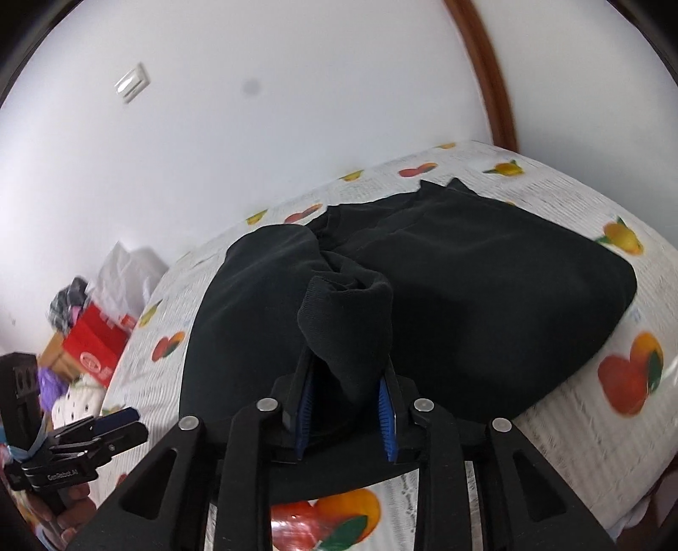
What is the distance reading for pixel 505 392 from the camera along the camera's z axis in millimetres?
124

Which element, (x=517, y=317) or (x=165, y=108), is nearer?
(x=517, y=317)

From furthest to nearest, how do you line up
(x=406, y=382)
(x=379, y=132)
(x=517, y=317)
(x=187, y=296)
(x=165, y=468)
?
1. (x=379, y=132)
2. (x=187, y=296)
3. (x=517, y=317)
4. (x=406, y=382)
5. (x=165, y=468)

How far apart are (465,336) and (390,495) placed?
0.114 meters

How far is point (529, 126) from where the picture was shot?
1.371ft

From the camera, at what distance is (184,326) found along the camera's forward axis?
357 millimetres

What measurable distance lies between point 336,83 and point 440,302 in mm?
524

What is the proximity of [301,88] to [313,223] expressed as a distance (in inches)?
13.23

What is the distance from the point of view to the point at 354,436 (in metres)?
0.130

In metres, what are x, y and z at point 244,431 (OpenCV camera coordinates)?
(-0.028, 0.040, 0.062)

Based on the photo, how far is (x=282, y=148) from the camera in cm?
51.6

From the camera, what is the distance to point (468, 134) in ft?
1.716

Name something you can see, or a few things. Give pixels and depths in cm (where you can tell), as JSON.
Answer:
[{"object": "red box", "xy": [95, 347]}, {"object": "black garment", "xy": [466, 288], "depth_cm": 18.2}, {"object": "white wall", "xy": [296, 126], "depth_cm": 49.0}, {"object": "worktop", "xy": [593, 424]}]

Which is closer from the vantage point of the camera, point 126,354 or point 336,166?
point 126,354

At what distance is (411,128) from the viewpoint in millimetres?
514

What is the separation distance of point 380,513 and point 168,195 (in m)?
0.733

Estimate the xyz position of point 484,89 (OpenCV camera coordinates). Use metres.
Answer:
(0.342, -0.494, 0.437)

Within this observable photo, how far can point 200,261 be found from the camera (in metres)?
0.530
